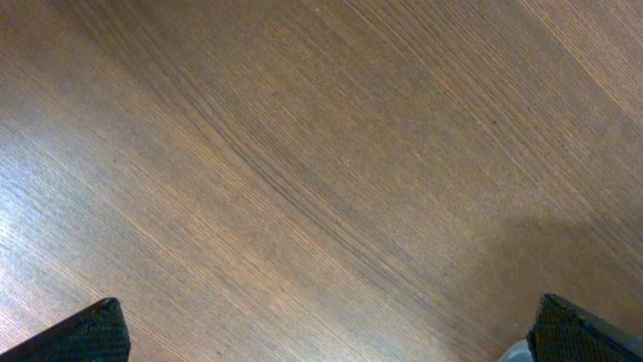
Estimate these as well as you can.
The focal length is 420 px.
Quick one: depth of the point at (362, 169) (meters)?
0.378 m
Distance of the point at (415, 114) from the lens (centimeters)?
37.2 cm
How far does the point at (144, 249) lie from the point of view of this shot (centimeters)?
38.3 cm
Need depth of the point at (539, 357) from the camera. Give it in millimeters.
93 mm
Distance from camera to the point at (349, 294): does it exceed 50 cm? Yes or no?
no
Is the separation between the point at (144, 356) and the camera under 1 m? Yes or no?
yes
